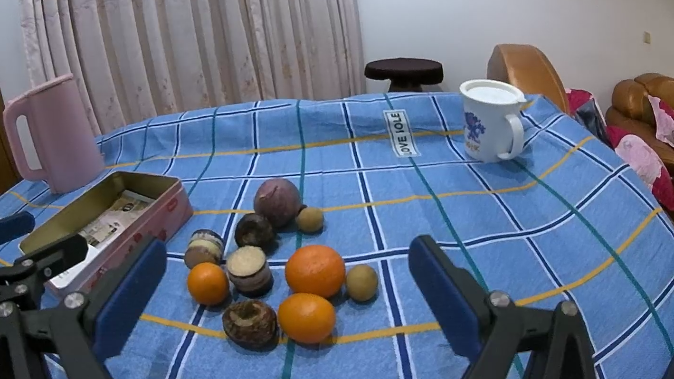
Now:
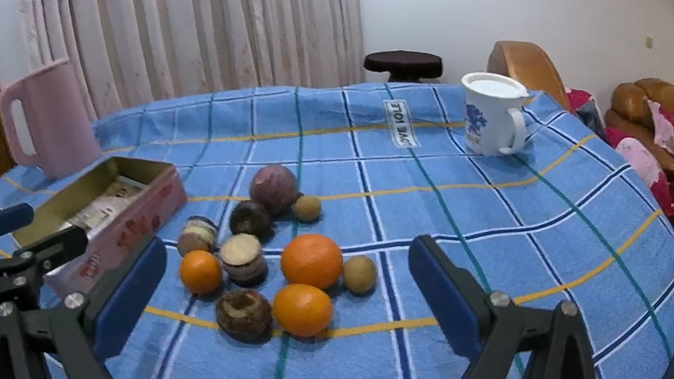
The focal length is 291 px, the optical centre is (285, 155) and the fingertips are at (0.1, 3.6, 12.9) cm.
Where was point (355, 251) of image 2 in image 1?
[358, 260]
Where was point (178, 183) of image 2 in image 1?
[184, 197]
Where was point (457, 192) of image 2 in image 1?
[457, 199]
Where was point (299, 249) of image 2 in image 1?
[302, 260]
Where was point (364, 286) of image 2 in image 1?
[366, 294]
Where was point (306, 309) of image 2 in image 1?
[310, 317]
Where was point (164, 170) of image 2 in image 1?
[170, 185]
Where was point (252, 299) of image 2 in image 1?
[258, 309]
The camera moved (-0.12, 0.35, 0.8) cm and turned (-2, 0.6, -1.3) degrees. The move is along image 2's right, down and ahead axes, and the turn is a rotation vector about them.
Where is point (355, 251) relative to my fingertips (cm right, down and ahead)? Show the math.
In image 1: (358, 260)
Lens distortion: small
Corrected for the turn = (358, 260) rotated by (2, -0.6, 1.3) degrees = (352, 250)
Shift in x = 352 - 355 = -3 px, too small to triangulate
Estimated depth ≈ 23.0 cm
Right of the camera ≈ 5.9 cm
Down from the camera ≈ 8.0 cm
Offset = (right, down, depth) - fingertips = (5.9, 8.0, 23.0) - (0.1, 3.6, 12.9) = (5.8, 4.4, 10.1) cm
Is that point where the fingertips would close? no
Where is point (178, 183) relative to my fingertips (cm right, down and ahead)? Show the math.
In image 1: (184, 197)
Lens distortion: small
Corrected for the turn = (184, 197) rotated by (2, -0.6, 1.3) degrees = (180, 184)
Shift in x = 180 - 178 = 2 px, too small to triangulate
Estimated depth ≈ 32.1 cm
Right of the camera ≈ -12.4 cm
Down from the camera ≈ 3.2 cm
Offset = (right, down, depth) - fingertips = (-12.4, 3.2, 32.1) - (0.1, 3.6, 12.9) = (-12.5, -0.4, 19.2) cm
Is that point where the fingertips would close? no
